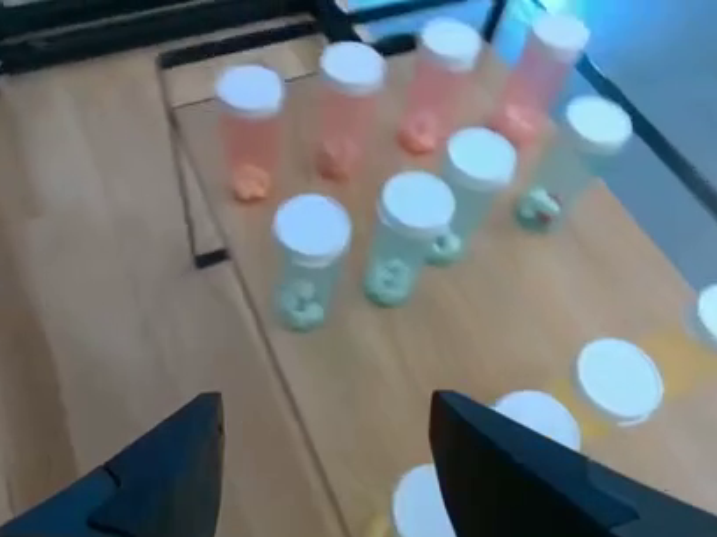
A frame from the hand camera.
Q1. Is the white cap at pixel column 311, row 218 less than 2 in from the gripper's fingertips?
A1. no

